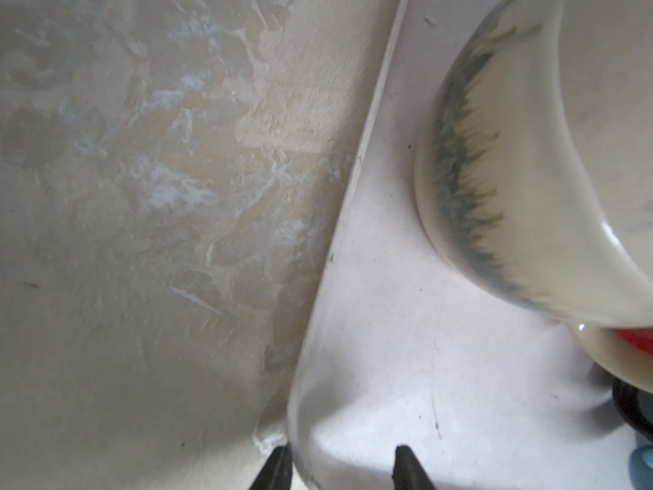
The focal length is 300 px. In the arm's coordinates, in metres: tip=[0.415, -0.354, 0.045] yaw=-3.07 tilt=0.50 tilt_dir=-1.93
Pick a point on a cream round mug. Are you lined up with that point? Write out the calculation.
Cream round mug: pixel (605, 158)
Spot straight below the gripper: (327, 402)
Gap right in the image ≈ 0.038 m
Gap up in the image ≈ 0.067 m
Image right, in the arm's axes = (cos(yaw), sin(yaw)) = (cos(-3.07), sin(-3.07)) = (-0.997, -0.072)
Image up, in the arm's axes = (-sin(yaw), cos(yaw)) = (0.072, -0.997)
Move = gap right × image right + gap up × image up = 0.038 × (-0.997, -0.072) + 0.067 × (0.072, -0.997) = (-0.033, -0.070) m
Goal = tip + move = (0.415, -0.354) + (-0.033, -0.070) = (0.382, -0.424) m
Length of the move = √((-0.033)² + (-0.070)²) = 0.077 m
Lined up (within 0.02 m)? 0.077 ≥ 0.02, so no
